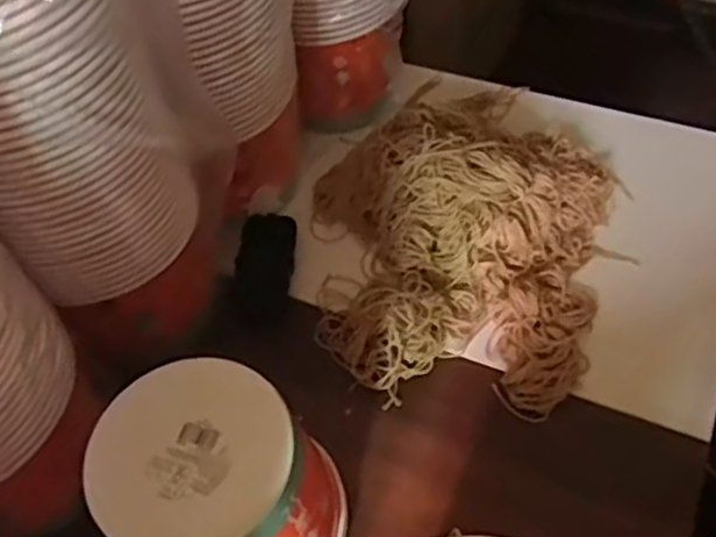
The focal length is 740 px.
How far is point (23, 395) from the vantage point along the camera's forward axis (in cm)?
45.5

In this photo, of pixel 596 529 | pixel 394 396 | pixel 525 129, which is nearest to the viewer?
pixel 596 529

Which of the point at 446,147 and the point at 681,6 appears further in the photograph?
the point at 681,6

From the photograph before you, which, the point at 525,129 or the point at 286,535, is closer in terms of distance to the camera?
the point at 286,535

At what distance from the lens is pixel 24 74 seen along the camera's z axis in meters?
0.379

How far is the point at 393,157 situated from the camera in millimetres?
694

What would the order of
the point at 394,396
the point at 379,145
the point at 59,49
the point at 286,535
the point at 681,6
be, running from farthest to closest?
the point at 681,6 → the point at 379,145 → the point at 394,396 → the point at 286,535 → the point at 59,49

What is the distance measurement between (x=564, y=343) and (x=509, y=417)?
0.077 meters

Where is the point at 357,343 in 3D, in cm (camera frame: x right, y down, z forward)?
(0.0, 6.5, 64.0)

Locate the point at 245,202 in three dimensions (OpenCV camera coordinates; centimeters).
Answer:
(-10.7, -6.3, 70.5)

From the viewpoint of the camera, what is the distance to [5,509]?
20.40 inches

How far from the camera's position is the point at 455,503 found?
577mm

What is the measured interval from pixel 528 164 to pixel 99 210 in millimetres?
401

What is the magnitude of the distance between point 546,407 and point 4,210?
1.406 feet

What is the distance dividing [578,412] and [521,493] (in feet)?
0.269

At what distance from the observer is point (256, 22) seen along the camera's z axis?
0.556 meters

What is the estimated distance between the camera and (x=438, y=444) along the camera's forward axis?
0.601 metres

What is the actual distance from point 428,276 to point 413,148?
0.119 m

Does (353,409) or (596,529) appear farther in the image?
(353,409)

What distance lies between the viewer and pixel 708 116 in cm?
221.5

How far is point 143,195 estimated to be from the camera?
0.494m

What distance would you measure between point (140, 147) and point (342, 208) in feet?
0.928

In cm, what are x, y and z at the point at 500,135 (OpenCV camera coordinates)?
(13.7, -12.8, 71.5)
